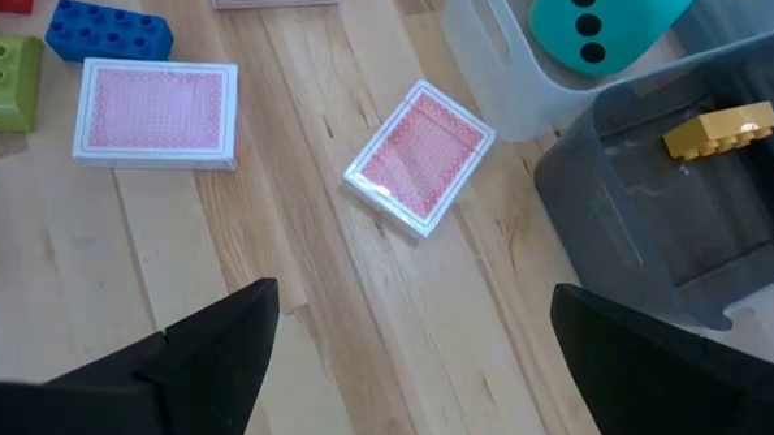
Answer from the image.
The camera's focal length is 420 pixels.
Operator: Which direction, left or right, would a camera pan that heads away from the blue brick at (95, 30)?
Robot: right
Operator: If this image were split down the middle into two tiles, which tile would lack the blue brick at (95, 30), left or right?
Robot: right
